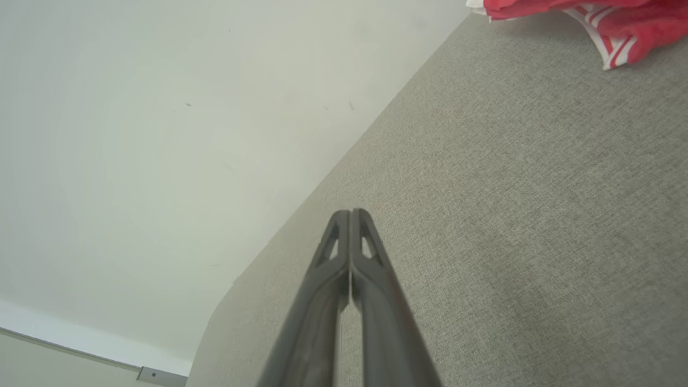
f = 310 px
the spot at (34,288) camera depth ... 83.1 centimetres.
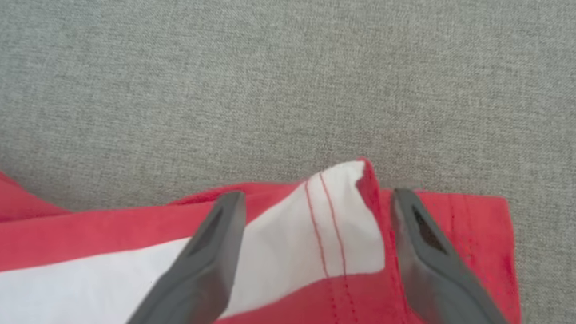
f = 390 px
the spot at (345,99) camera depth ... 16.6 centimetres.
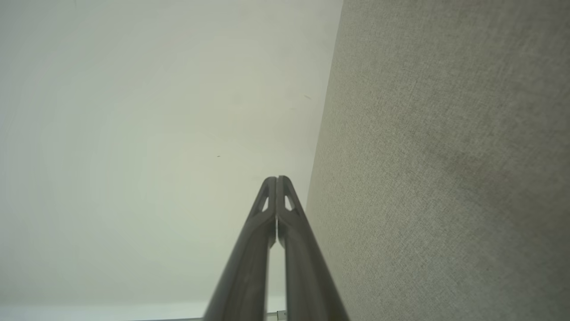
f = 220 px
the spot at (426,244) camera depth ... 17.0 centimetres.
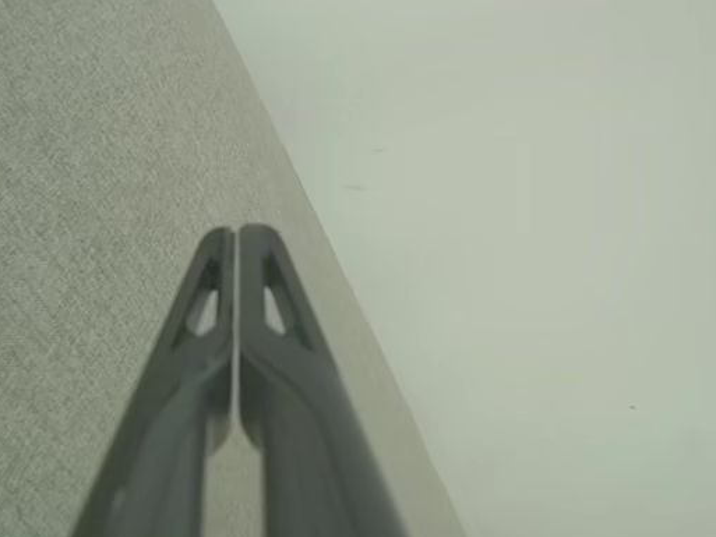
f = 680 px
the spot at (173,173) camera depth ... 33.6 centimetres.
